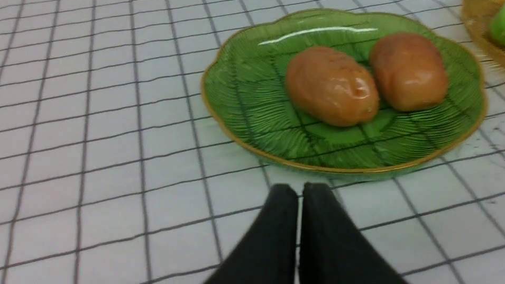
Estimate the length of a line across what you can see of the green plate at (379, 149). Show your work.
Actual size ≈ 24.2 cm
Opposite edges: (201, 84), (487, 104)
Apparent size = √((487 − 201)² + (104 − 84)²) = 287 px
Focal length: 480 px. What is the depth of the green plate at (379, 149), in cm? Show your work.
Distance = focal length × actual size / apparent size = 480 × 24.2 / 287 = 40.5 cm
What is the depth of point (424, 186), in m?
0.37
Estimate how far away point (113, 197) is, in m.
0.37
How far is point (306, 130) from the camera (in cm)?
42.7
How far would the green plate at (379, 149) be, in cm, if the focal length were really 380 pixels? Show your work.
Distance = focal length × actual size / apparent size = 380 × 24.2 / 287 = 32.0 cm
